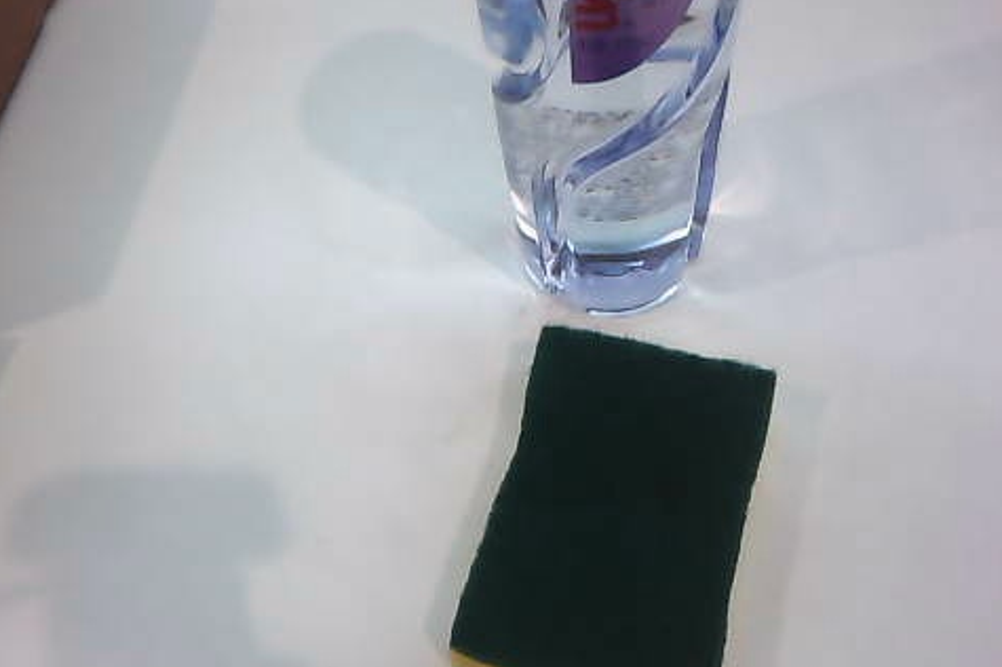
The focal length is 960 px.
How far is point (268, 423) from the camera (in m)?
0.328
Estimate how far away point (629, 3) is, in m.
0.192
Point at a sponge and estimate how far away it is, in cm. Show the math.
Location: (598, 594)
Edge pixels: (495, 505), (737, 554)
Size in pixels = sqrt((737 - 495)^2 + (554 - 505)^2) = 247 px
Actual size ≈ 6.5 cm
Distance from the camera = focal length * actual size / size in pixels = 960 * 6.5 / 247 = 25.3 cm
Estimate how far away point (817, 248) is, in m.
0.316
